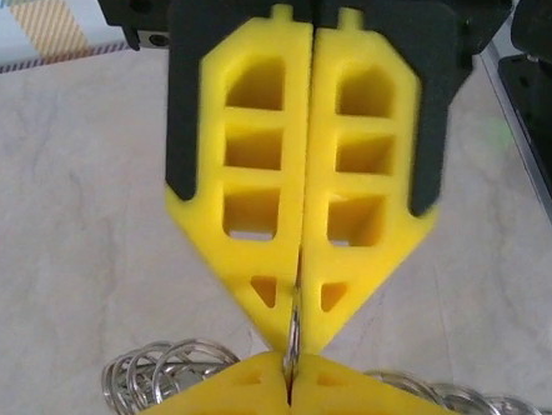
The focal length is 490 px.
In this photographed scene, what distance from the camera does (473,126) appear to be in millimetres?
455

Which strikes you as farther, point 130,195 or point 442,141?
point 130,195

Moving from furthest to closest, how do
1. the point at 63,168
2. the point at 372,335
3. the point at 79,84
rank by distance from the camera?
the point at 79,84
the point at 63,168
the point at 372,335

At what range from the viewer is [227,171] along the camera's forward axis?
8.8 cm

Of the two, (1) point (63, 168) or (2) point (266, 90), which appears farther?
(1) point (63, 168)

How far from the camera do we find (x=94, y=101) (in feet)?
2.066

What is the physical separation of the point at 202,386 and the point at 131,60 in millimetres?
664

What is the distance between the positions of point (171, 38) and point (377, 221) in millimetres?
50

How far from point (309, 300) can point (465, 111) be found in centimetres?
43.3

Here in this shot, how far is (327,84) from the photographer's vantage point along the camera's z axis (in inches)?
3.46

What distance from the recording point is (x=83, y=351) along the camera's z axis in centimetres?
40.0

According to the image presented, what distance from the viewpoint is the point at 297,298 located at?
0.091m

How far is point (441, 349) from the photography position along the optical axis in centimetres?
33.5

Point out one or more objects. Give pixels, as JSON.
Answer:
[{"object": "keyring", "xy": [175, 366]}]

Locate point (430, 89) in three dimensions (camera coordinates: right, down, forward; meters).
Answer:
(0.028, -0.022, 0.089)

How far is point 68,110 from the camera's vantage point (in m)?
0.630

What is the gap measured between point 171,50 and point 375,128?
39 mm

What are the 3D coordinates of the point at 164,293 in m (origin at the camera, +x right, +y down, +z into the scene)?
(-0.094, 0.072, 0.418)
